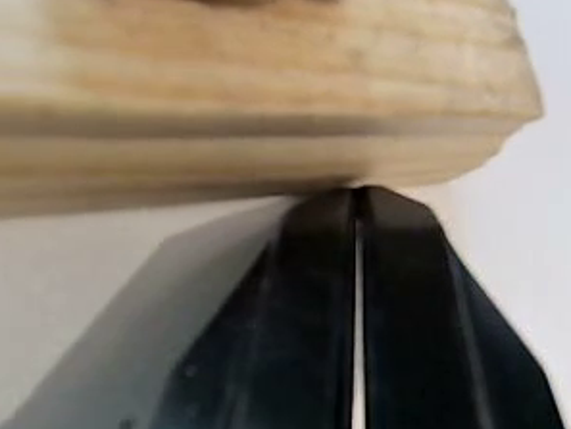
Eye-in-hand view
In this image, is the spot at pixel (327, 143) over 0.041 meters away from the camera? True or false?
True
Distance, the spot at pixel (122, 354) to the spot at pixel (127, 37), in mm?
41 millimeters
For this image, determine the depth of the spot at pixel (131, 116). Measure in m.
0.064 meters
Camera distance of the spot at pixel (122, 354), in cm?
8.0 centimeters
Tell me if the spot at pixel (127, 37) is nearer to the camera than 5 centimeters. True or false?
False
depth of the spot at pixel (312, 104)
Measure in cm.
7.4 centimeters
